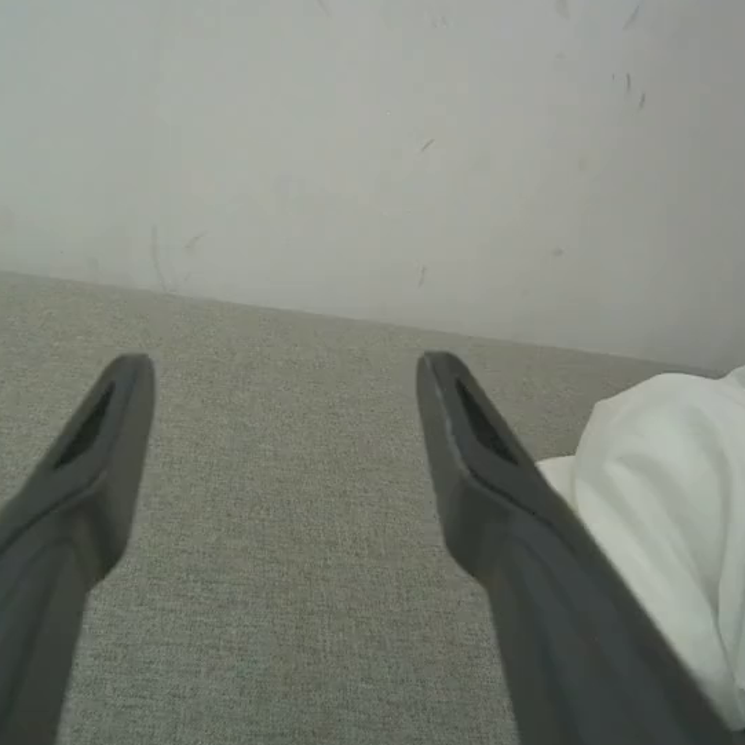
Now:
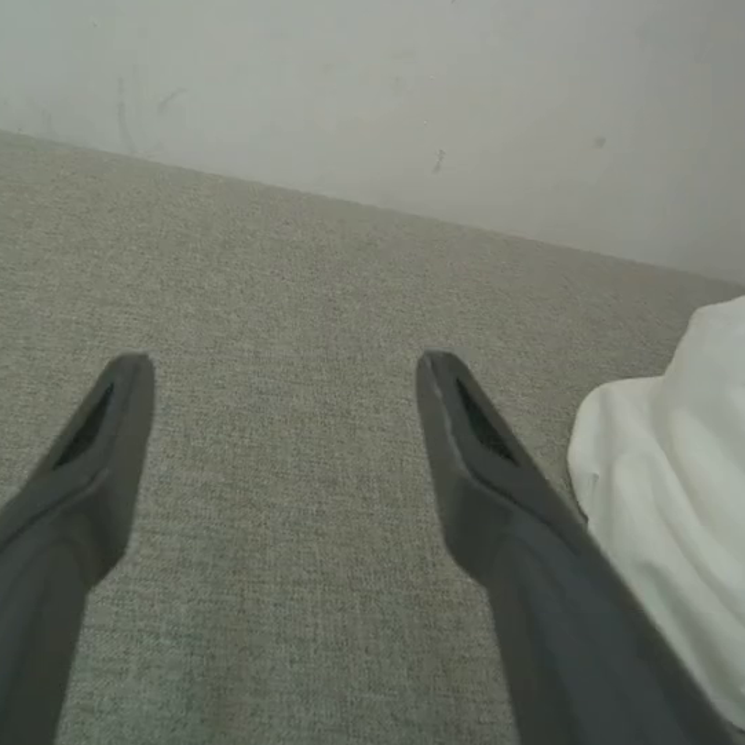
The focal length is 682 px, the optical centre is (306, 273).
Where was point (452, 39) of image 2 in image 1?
[424, 180]
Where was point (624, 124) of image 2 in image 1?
[578, 238]
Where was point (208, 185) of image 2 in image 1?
[232, 317]
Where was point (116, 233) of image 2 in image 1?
[164, 364]
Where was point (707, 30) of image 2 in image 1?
[635, 159]
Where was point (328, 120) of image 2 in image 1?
[327, 250]
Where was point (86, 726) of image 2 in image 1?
[175, 705]
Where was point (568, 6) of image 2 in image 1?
[516, 149]
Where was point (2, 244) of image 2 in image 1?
[81, 379]
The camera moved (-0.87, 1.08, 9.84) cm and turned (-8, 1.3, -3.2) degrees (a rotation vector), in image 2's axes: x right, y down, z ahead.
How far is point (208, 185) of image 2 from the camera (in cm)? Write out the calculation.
Match in image 1: (232, 317)
Lens distortion: small
With the camera's turn undone = (232, 317) rotated by (8, -1.3, 3.2) degrees = (217, 217)
Disparity in y = 217 − 185 = 32 px
Pixels from centre = 217 − 273 = -56 px
Depth = (focal length × move down − pixels from centre × move ahead) ÷ disparity = (682 × 1.08 − (-56) × 9.84) ÷ 32 = (736.56 − (-551.04)) ÷ 32 = 1287.6 ÷ 32 = 40.2 cm
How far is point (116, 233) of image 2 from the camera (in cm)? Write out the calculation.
Match in image 1: (164, 364)
Lens distortion: small
With the camera's turn undone = (164, 364) rotated by (8, -1.3, 3.2) degrees = (147, 260)
Disparity in x = 147 − 116 = 31 px
Pixels from centre = 147 − 306 = -159 px
Depth = (focal length × move right − pixels from centre × move ahead) ÷ disparity = (682 × (-0.87) − (-159) × 9.84) ÷ 31 = (-593.34 − (-1564.56)) ÷ 31 = 971.22 ÷ 31 = 31.3 cm
